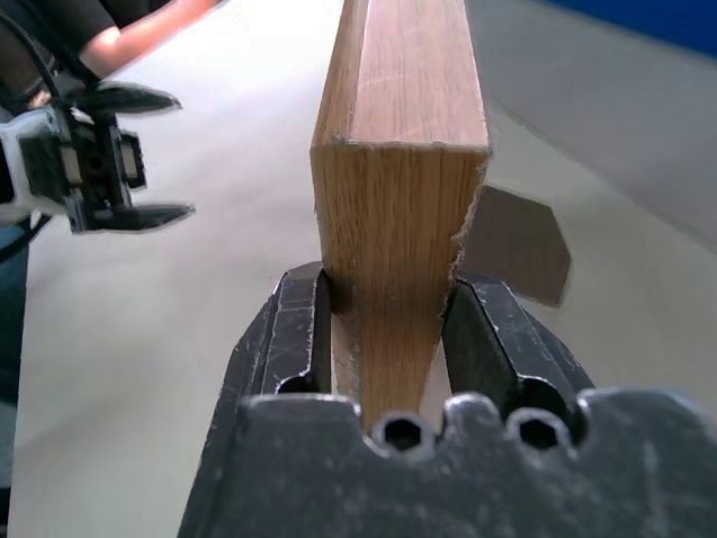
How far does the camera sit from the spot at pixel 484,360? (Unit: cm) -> about 7.2cm
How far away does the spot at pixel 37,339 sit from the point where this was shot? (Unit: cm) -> about 32.8cm
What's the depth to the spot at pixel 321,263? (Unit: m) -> about 0.099m
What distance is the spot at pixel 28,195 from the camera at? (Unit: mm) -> about 262mm
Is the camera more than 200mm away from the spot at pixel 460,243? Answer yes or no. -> no
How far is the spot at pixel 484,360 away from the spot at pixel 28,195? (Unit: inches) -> about 11.7in
